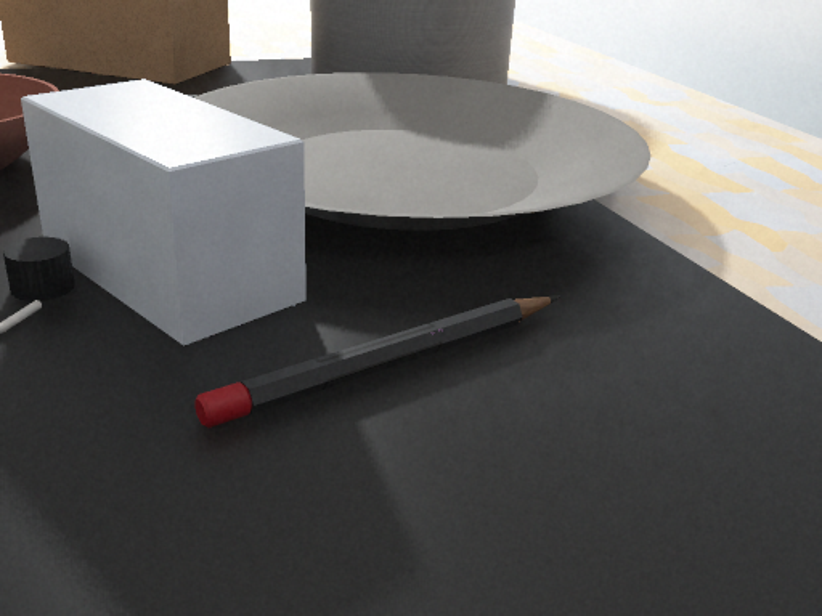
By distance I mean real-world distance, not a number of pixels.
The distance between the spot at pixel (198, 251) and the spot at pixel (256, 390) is 2.0in.
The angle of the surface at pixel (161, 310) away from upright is 0°.
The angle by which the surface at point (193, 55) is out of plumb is 0°.
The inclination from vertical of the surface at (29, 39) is 0°.
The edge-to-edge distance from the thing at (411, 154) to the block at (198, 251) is 0.2in.
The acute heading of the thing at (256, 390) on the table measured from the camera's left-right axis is 36°.
